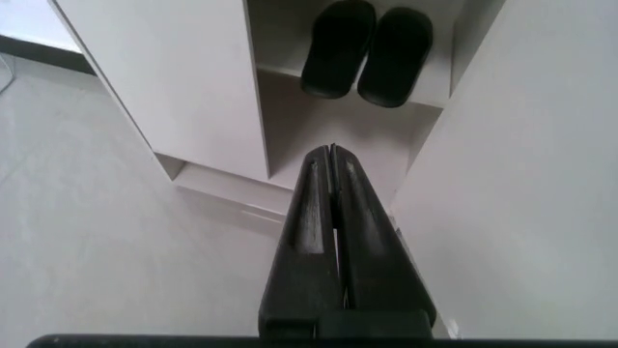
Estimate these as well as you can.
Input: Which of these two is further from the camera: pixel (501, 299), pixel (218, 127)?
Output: pixel (218, 127)
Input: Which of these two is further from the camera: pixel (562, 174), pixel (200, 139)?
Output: pixel (200, 139)
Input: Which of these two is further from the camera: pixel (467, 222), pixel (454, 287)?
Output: pixel (454, 287)
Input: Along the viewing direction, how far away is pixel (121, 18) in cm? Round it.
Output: 43cm
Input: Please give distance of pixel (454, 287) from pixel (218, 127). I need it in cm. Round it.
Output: 48cm
